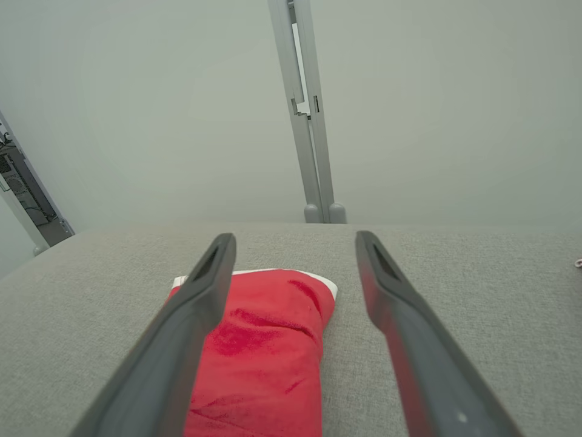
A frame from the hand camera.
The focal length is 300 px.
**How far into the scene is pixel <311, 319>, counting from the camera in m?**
approx. 0.226 m

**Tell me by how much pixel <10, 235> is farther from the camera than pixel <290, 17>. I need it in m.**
approx. 0.241 m

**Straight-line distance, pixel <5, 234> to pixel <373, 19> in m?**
approx. 1.100 m

